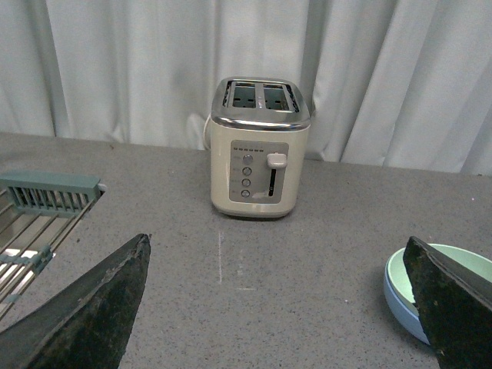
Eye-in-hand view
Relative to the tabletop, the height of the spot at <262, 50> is 23.5cm.
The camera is 33.4cm above the tabletop.
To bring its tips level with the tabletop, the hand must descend 26.4cm.
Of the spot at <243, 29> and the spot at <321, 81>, the spot at <243, 29> is higher.
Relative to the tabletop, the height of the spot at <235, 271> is 0.0cm.
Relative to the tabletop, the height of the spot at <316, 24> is 29.1cm.
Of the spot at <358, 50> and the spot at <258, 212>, the spot at <358, 50> is higher.
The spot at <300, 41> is 26.0cm above the tabletop.
